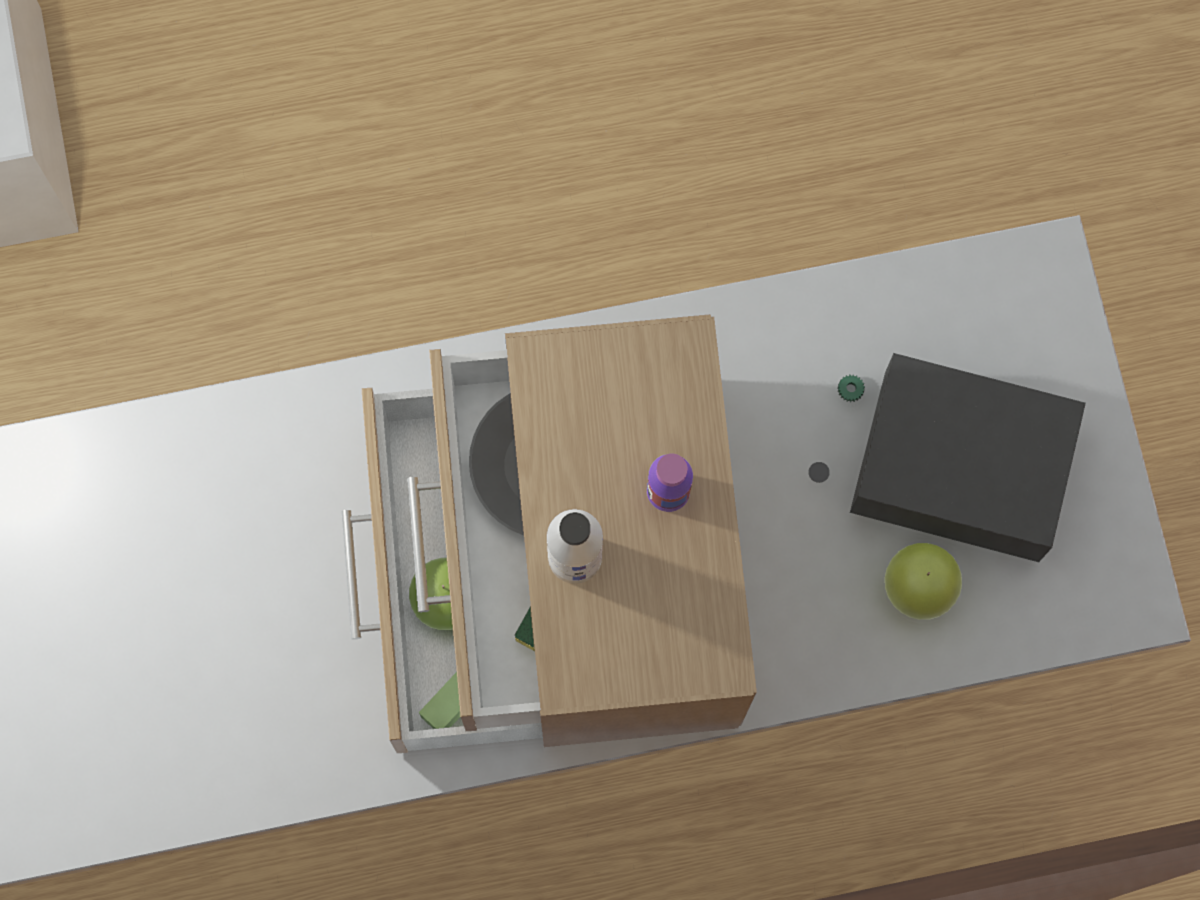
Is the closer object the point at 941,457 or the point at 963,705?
the point at 941,457

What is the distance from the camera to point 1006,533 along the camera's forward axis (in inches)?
110.31

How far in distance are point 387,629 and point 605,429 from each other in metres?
0.321

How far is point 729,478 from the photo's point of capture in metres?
2.637

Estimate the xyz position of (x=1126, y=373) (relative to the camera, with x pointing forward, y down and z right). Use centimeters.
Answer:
(380.9, -11.2, 76.9)

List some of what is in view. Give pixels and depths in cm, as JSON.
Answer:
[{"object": "box", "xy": [968, 458], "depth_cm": 282.1}, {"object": "gear", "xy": [854, 382], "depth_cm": 291.7}]

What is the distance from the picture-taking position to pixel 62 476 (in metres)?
2.895

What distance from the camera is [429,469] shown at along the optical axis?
2.892m

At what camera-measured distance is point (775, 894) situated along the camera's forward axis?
363.0 centimetres

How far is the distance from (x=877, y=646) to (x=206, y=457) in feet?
2.532

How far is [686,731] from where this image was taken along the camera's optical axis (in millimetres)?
2817

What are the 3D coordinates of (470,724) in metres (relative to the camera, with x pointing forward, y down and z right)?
(2.648, 0.279, -0.132)

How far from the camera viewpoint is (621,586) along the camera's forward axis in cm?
261.0

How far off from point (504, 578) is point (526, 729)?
16.1cm

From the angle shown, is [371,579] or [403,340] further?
[403,340]

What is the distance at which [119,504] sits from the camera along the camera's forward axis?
2888 millimetres

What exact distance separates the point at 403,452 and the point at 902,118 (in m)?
1.305
